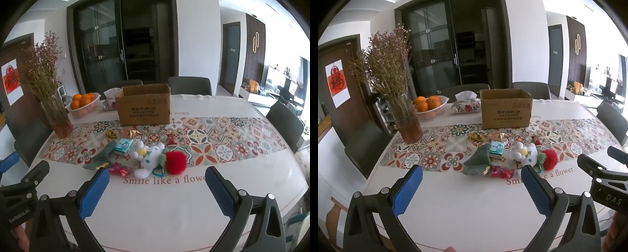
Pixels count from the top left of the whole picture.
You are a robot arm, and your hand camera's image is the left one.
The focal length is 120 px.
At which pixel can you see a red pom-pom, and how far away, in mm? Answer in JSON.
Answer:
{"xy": [175, 162], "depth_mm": 336}

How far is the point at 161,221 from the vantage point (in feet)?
0.82

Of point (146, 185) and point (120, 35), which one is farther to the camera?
point (120, 35)

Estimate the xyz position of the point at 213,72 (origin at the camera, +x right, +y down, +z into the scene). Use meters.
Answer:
(0.812, -0.873, 1.422)

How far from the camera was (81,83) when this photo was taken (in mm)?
1531

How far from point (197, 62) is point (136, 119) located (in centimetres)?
136.8

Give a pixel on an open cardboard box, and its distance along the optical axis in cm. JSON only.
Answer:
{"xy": [144, 105], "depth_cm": 49.0}

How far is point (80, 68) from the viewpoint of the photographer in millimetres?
1405

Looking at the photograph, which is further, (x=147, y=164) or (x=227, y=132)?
(x=227, y=132)

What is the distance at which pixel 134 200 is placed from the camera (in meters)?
0.30

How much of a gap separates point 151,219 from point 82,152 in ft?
1.30

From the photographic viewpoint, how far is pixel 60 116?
0.47m

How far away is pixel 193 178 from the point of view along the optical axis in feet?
1.12

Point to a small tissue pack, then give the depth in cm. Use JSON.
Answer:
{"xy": [124, 148], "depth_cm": 41.9}

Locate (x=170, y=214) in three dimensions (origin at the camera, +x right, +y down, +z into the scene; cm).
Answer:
(3.7, 21.6, 26.4)

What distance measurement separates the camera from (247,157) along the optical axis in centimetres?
37.2

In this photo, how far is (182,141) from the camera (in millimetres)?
468

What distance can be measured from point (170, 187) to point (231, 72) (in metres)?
3.79

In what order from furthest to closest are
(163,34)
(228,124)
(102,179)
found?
(163,34) > (228,124) > (102,179)

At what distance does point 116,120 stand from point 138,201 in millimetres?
445

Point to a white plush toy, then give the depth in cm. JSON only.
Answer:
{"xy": [152, 157], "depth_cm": 35.5}
